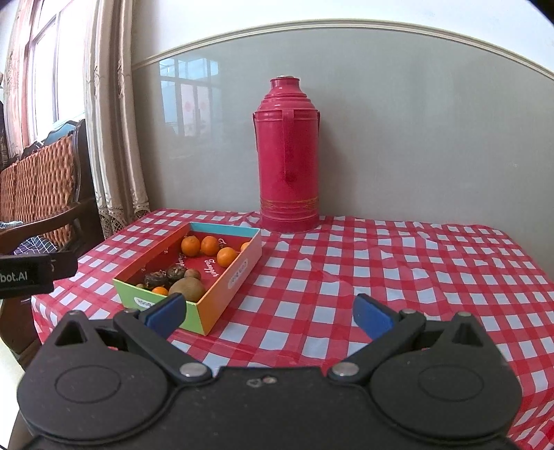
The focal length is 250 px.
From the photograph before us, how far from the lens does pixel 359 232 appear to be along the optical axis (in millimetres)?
584

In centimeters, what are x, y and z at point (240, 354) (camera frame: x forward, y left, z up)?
(29.0, 3.7, -14.7)

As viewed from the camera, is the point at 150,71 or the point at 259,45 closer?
the point at 259,45

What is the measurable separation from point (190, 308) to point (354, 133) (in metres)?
0.567

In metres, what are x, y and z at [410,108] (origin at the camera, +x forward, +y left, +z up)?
(0.535, -0.359, 0.327)

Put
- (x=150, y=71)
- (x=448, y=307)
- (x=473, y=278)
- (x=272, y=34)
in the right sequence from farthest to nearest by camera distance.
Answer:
(x=150, y=71) > (x=272, y=34) > (x=473, y=278) > (x=448, y=307)

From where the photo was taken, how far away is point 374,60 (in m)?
0.512

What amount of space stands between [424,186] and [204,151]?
0.653 m

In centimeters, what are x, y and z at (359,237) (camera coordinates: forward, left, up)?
(56.4, -20.2, -0.6)

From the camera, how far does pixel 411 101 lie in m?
0.527

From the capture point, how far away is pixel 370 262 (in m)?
0.467

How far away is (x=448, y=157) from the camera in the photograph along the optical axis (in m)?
0.548

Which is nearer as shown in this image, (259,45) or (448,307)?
(448,307)

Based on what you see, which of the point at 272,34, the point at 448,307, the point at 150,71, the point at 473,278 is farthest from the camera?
the point at 150,71

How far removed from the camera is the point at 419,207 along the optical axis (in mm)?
627

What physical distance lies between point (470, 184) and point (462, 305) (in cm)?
42.6

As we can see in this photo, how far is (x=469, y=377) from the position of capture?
42 mm

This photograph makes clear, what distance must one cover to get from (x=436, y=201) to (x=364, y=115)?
1.004ft

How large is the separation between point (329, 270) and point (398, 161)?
14.75 inches

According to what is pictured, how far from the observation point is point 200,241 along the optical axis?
0.547 metres

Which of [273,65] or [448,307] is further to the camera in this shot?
[273,65]

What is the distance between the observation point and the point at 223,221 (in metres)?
0.693

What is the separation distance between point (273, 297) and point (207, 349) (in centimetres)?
13.6
